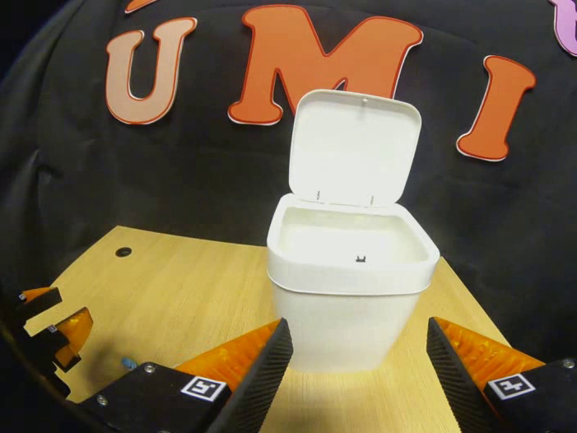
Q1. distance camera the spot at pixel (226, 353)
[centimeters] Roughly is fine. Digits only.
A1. 11

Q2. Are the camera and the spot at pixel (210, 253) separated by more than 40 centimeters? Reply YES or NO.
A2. YES.

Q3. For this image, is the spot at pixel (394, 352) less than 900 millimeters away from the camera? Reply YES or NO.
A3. YES.

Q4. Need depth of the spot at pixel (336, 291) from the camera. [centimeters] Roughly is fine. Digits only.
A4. 26

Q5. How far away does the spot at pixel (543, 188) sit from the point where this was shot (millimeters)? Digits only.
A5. 465

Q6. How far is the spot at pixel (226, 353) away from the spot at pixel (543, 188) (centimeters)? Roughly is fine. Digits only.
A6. 82

